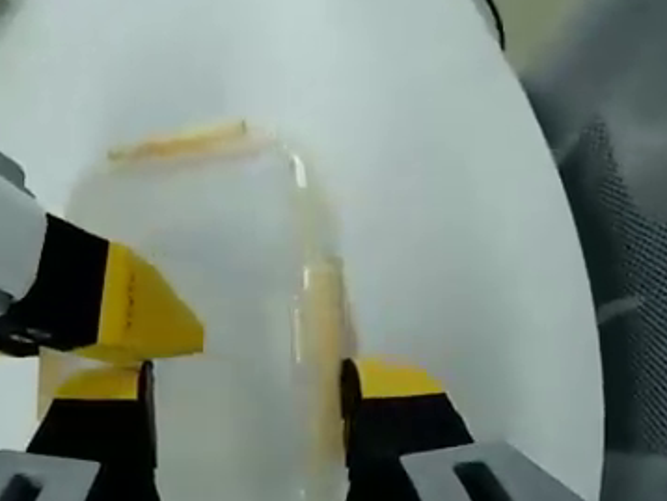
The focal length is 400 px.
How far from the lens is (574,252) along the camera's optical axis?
0.621 feet

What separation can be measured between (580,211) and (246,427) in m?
0.222

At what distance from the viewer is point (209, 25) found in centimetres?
25.1

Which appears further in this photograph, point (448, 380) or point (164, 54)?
point (164, 54)

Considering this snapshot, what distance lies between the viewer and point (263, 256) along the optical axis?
0.205 metres

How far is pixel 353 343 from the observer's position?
0.188 metres

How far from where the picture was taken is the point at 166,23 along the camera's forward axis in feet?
0.848

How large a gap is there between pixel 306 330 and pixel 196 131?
0.138m

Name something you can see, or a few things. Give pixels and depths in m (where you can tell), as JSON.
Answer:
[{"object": "clear plastic food container", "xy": [215, 291]}, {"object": "yellow latch", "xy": [177, 138], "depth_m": 0.227}, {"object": "white table", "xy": [382, 49], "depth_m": 0.230}]

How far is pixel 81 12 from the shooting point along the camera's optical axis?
0.282 meters

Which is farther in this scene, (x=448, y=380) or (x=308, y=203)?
(x=308, y=203)

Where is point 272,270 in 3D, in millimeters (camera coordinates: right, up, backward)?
(-31, -11, -203)

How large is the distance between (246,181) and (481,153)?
0.441 feet

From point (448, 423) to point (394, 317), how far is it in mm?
116

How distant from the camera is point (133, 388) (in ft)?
0.287

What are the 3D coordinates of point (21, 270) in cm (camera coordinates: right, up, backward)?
(-5.2, -0.6, -5.2)

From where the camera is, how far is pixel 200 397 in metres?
0.189

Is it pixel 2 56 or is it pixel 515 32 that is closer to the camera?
pixel 2 56
